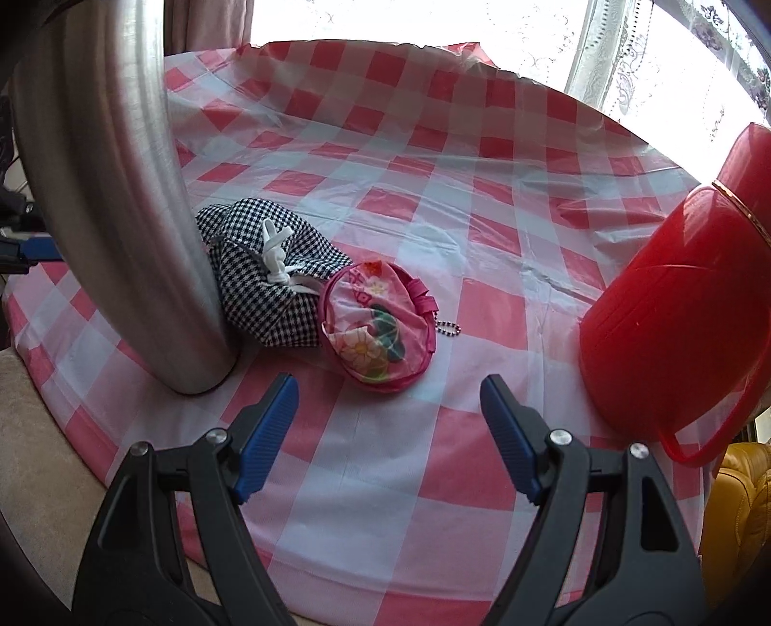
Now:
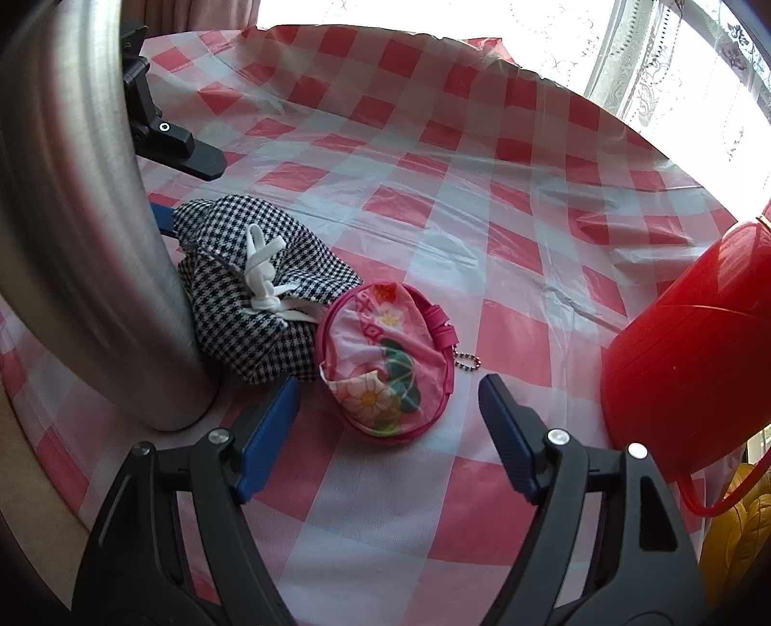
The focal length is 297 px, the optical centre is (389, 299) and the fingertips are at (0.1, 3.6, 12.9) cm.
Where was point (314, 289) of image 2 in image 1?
[316, 268]
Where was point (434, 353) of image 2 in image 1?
[416, 316]
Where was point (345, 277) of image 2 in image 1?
[342, 261]
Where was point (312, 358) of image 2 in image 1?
[315, 323]
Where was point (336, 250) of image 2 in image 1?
[334, 242]
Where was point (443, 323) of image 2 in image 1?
[423, 293]
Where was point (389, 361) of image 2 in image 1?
[376, 319]
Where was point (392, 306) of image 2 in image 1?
[378, 279]
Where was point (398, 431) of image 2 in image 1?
[387, 378]
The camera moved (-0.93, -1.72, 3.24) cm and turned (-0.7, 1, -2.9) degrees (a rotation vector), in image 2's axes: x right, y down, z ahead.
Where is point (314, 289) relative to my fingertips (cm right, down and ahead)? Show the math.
Same point in image 1: (316, 268)
Lens distortion: small
Without the rotation = (316, 268) rotated by (0.7, -1, 2.9) degrees = (312, 260)
Disparity in y = 260 - 289 = -29 px
Pixels from centre = 260 - 299 = -39 px
Depth = (focal length · move down - pixels from centre · move ahead) / disparity = (297 · (-1.72) - (-39) · 3.24) / (-29) = (-510.84 - (-126.36)) / (-29) = -384.48 / (-29) = 13.3 cm
Right of the camera = (x - centre x) · depth / focal length = (314 - 389) · 13.3 / 297 = -3.4 cm
Down from the camera = (y - centre y) · depth / focal length = (289 - 299) · 13.3 / 297 = -0.4 cm
Offset = (right, down, depth) - fingertips = (-3.4, -0.4, 13.3) - (0.1, 3.6, 12.9) = (-3.5, -4.0, 0.4) cm
Between the fingers? no
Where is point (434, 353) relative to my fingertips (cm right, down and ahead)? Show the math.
Same point in image 1: (416, 316)
Lens distortion: small
Without the rotation = (416, 316) rotated by (0.7, -1, 2.9) degrees = (410, 314)
Disparity in y = 314 - 353 = -39 px
Pixels from centre = 314 - 299 = 15 px
Depth = (focal length · move down - pixels from centre · move ahead) / disparity = (297 · (-1.72) - 15 · 3.24) / (-39) = (-510.84 - 48.6) / (-39) = -559.44 / (-39) = 14.3 cm
Right of the camera = (x - centre x) · depth / focal length = (434 - 389) · 14.3 / 297 = 2.2 cm
Down from the camera = (y - centre y) · depth / focal length = (353 - 299) · 14.3 / 297 = 2.6 cm
Offset = (right, down, depth) - fingertips = (2.2, 2.6, 14.3) - (0.1, 3.6, 12.9) = (2.1, -1.0, 1.4) cm
Between the fingers? no
